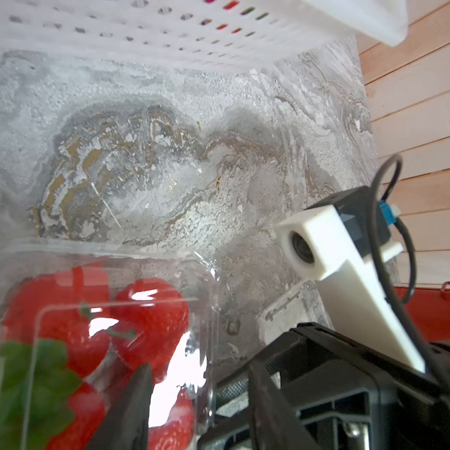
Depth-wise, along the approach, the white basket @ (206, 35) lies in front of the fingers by 85 millimeters.
